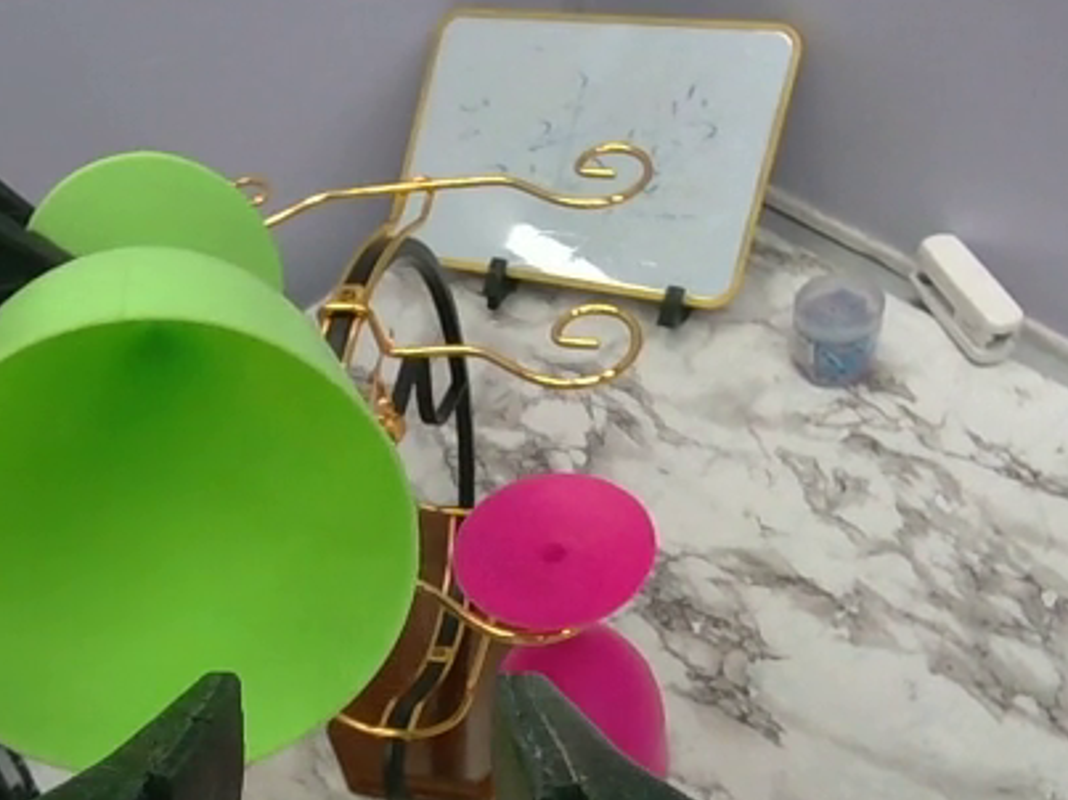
nearer the camera, the small jar located at (838,308) or the whiteboard located at (526,91) = The small jar
the small jar located at (838,308) grip opening = 5.3 centimeters
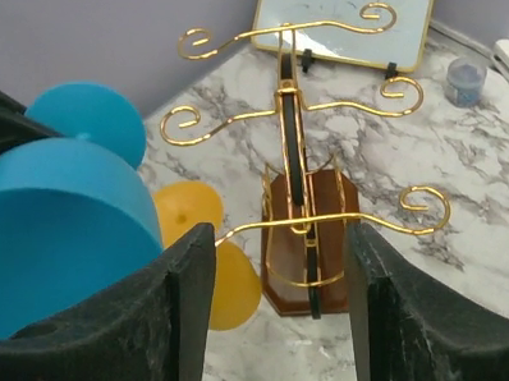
nearer the camera, the small jar located at (467,76) or the blue bowl located at (54,223) = The blue bowl
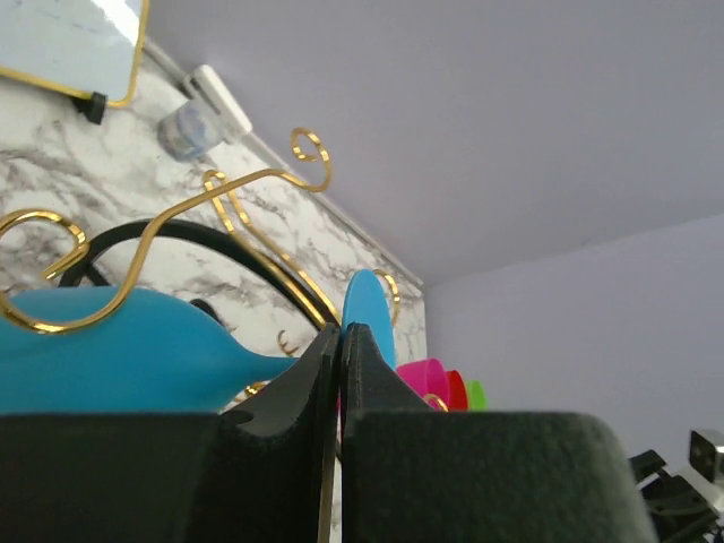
nearer the camera, the small jar located at (192,130) or the whiteboard located at (76,48) = The whiteboard
